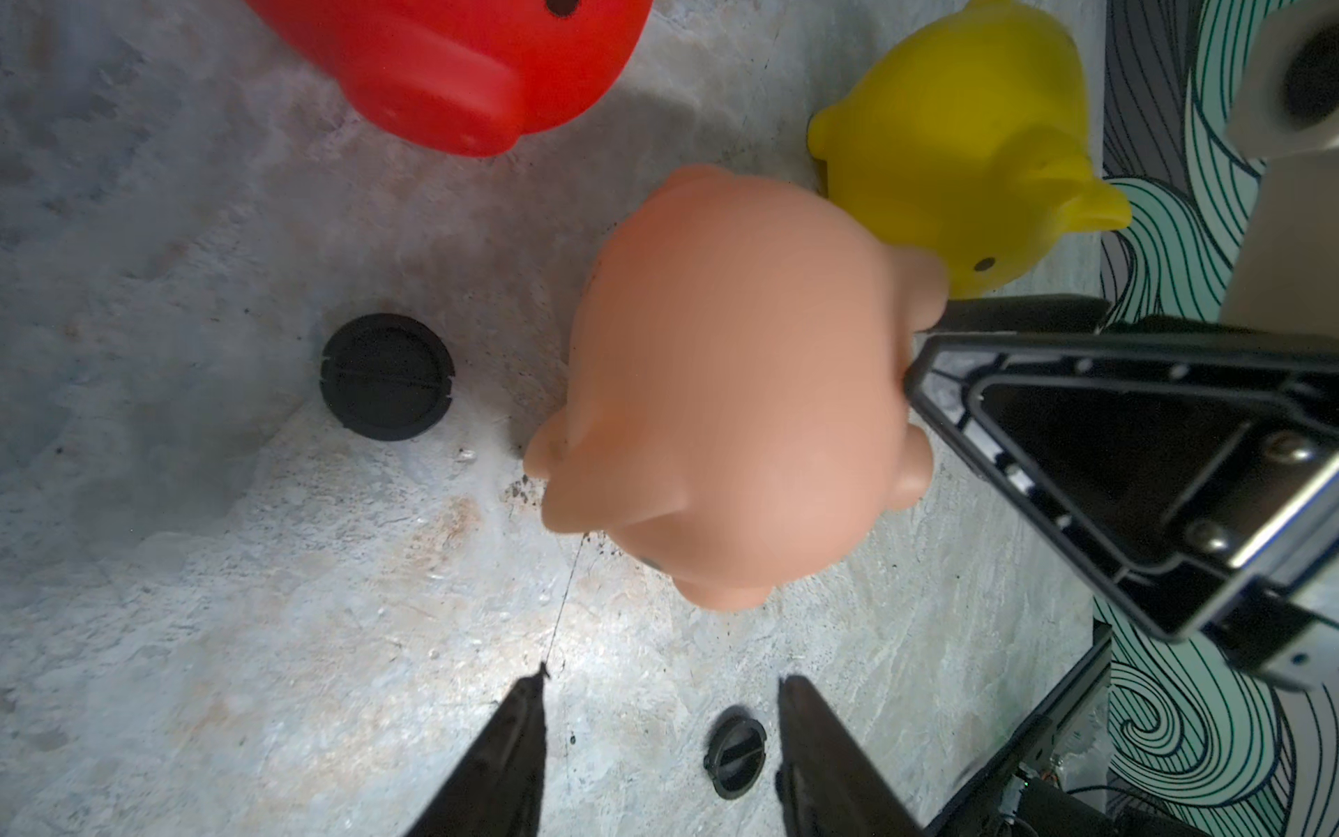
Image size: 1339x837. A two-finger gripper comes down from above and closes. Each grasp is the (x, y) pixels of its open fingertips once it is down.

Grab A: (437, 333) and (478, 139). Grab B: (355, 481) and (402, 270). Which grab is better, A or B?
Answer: B

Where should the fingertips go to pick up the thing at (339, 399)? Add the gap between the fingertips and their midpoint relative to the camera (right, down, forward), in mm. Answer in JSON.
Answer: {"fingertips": [[364, 486], [404, 266]], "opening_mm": 65, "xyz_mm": [-85, -15, 145]}

